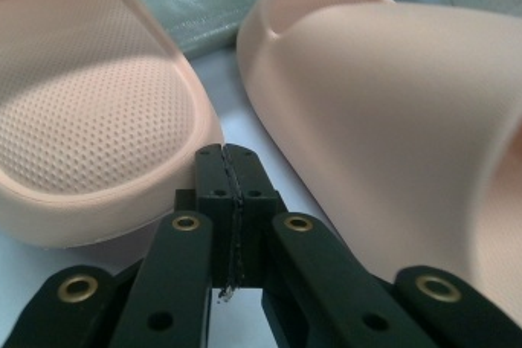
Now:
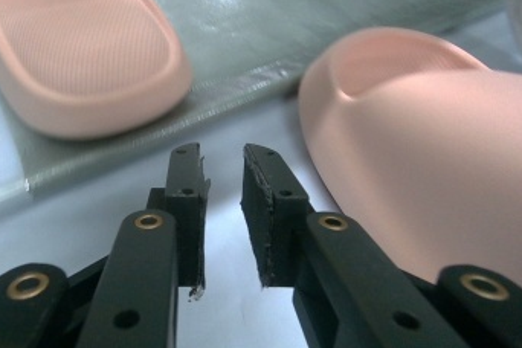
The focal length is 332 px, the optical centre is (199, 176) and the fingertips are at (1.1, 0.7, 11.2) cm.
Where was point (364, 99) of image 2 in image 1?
[288, 34]
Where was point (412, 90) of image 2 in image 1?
[329, 21]
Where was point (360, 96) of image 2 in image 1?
[286, 32]
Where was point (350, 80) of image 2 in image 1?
[280, 20]
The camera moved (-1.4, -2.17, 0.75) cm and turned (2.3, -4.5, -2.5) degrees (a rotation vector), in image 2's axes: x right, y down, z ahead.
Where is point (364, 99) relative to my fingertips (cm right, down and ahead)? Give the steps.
Same point in image 1: (288, 34)
Lens distortion: small
Without the rotation = (288, 34) rotated by (-2.3, 4.5, 2.5) degrees = (321, 51)
Parallax in y = 51 − 99 = -48 px
Pixels from centre = 51 − 176 = -125 px
Depth = (focal length × move down − pixels from centre × move ahead) ÷ parallax = (332 × (-2.17) − (-125) × 0.75) ÷ (-48) = (-720.44 − (-93.75)) ÷ (-48) = -626.69 ÷ (-48) = 13.1 cm
Right of the camera = (x − centre x) × depth ÷ focal length = (364 − 199) × 13.1 ÷ 332 = 6.5 cm
Down from the camera = (y − centre y) × depth ÷ focal length = (99 − 176) × 13.1 ÷ 332 = -3.0 cm
Offset = (right, down, depth) − fingertips = (6.5, -3.0, 13.1) − (1.1, 0.7, 11.2) = (5.4, -3.7, 1.9) cm
If I closed now, would that point be between the fingertips? no
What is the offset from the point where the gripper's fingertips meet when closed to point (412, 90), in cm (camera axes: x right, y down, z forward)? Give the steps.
Same point in image 1: (329, 21)
Lens distortion: small
Without the rotation = (329, 21) rotated by (-2.3, 4.5, 2.5) degrees = (364, 38)
Parallax in y = 38 − 90 = -52 px
Pixels from centre = 38 − 176 = -138 px
Depth = (focal length × move down − pixels from centre × move ahead) ÷ parallax = (332 × (-2.17) − (-138) × 0.75) ÷ (-52) = (-720.44 − (-103.5)) ÷ (-52) = -616.94 ÷ (-52) = 11.9 cm
Right of the camera = (x − centre x) × depth ÷ focal length = (412 − 199) × 11.9 ÷ 332 = 7.6 cm
Down from the camera = (y − centre y) × depth ÷ focal length = (90 − 176) × 11.9 ÷ 332 = -3.1 cm
Offset = (right, down, depth) − fingertips = (7.6, -3.1, 11.9) − (1.1, 0.7, 11.2) = (6.5, -3.8, 0.7) cm
If I closed now, would that point be between the fingertips? no
